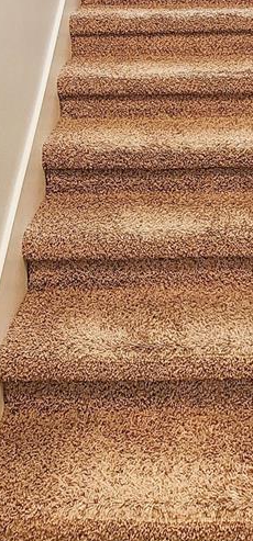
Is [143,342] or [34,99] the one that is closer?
[143,342]

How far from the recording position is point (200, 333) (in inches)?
61.7

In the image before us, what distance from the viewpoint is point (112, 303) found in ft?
5.62

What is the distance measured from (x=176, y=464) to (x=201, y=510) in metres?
0.12

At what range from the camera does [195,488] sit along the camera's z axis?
54.0 inches

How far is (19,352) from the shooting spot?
1.57 meters

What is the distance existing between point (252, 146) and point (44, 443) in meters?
0.94

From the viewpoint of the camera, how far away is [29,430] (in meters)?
1.55

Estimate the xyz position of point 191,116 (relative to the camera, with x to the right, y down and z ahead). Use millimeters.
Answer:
(201, -476, 2094)

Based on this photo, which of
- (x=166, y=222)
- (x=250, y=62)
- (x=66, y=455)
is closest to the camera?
(x=66, y=455)

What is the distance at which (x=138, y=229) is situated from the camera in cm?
175

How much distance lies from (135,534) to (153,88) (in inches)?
51.3

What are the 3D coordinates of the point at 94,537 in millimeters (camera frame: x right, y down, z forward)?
(-55, 485, 1344)

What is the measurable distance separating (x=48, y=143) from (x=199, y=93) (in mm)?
496

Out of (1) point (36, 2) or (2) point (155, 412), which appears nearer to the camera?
(2) point (155, 412)

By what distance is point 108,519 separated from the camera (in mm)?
1336

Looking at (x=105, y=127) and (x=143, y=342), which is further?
(x=105, y=127)

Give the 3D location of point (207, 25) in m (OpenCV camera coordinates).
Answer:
(0.27, -0.84, 2.27)

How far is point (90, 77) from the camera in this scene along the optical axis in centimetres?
213

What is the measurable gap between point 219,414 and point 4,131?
816mm

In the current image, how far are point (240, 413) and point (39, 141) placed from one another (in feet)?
2.98

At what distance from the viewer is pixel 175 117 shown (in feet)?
6.89

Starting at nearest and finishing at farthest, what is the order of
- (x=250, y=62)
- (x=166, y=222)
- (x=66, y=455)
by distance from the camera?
(x=66, y=455) < (x=166, y=222) < (x=250, y=62)
